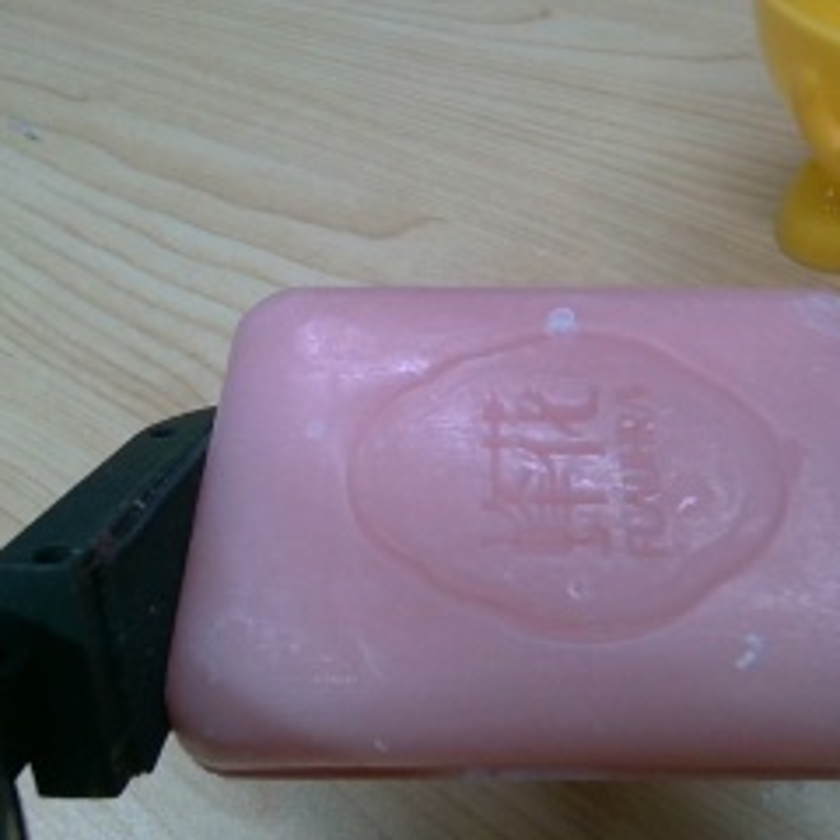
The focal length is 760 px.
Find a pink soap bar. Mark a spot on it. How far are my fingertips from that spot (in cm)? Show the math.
Where the fingertips would meet: at (548, 464), depth ≈ 11.2 cm
Pink soap bar: at (568, 561), depth ≈ 6.9 cm
Forward = object depth - fingertip depth = 6.9 - 11.2 = -4.3 cm
Right of the fingertips ≈ -0.2 cm
Down from the fingertips ≈ 0.6 cm
Straight-line distance = √(forward² + right² + down²) = √((-4.3)² + (-0.2)² + 0.6²) = 4.3 cm
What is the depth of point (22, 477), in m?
0.170
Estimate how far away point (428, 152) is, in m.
0.214
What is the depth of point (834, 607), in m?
0.067
